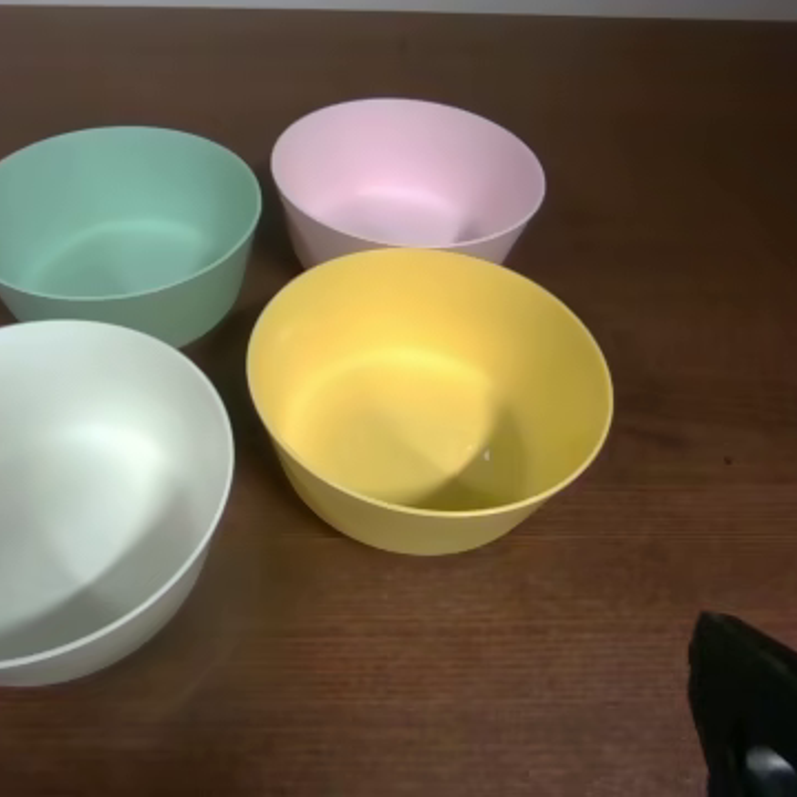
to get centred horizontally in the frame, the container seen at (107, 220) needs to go right.
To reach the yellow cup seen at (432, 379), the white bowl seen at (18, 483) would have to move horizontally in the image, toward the right.
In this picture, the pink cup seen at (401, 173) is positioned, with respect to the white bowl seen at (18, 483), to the right.
